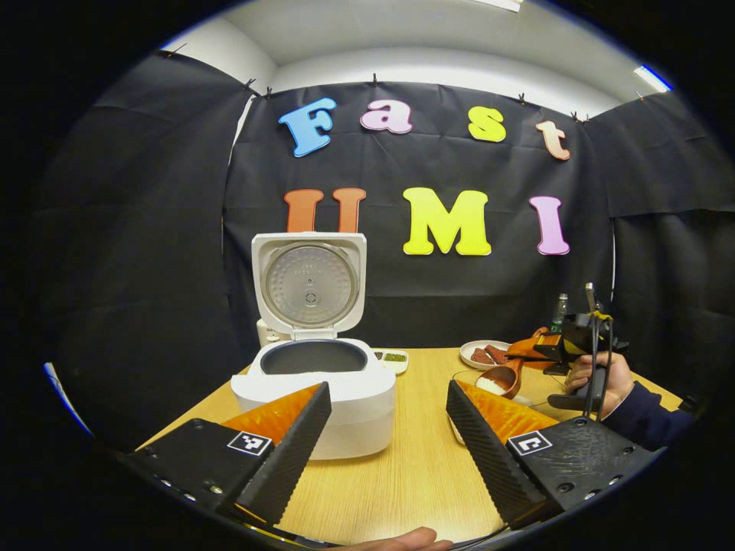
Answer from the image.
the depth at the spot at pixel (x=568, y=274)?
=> 71.4 cm
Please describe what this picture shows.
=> A fisheye view shows an open white rice cooker and dishes of food on a wooden table, with black and orange gripper jaws in the foreground, a hand holding a device on the right, and colorful letters on a black curtain behind.
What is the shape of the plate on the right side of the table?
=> Round
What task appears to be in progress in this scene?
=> Food appears to be in the process of being prepared.
